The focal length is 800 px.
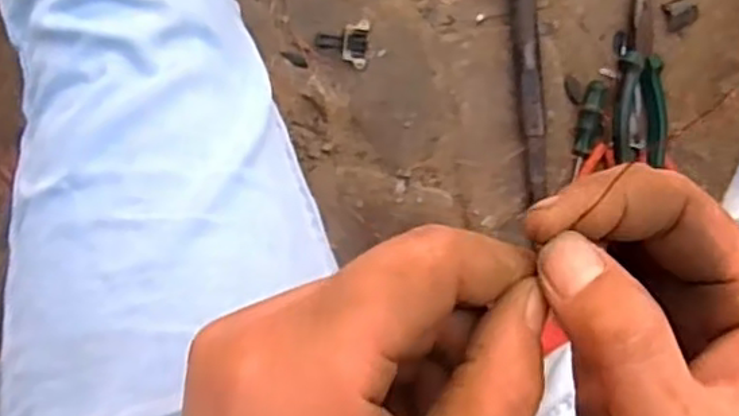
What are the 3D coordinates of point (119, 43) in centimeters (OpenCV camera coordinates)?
(-13.9, -9.5, 47.4)

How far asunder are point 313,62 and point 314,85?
0.067 ft

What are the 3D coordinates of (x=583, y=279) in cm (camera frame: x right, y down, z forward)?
(5.1, 1.7, 18.6)

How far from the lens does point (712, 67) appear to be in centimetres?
69.0

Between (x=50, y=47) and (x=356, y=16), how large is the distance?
278mm

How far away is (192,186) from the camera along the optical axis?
460mm

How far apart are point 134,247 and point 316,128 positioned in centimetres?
30.4

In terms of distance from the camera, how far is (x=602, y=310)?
0.583 ft

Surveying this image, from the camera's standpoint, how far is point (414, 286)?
0.177 m

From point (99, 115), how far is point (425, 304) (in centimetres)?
33.9

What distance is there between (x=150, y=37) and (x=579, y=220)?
35.2cm

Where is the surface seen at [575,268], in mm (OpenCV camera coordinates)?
(50, 14, 188)

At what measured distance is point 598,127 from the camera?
69.7cm

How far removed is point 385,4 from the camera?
0.692 metres

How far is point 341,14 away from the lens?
695mm

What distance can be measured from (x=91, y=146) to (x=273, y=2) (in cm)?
28.3

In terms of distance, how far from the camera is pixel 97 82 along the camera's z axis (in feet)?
1.563

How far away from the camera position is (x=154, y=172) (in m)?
0.460
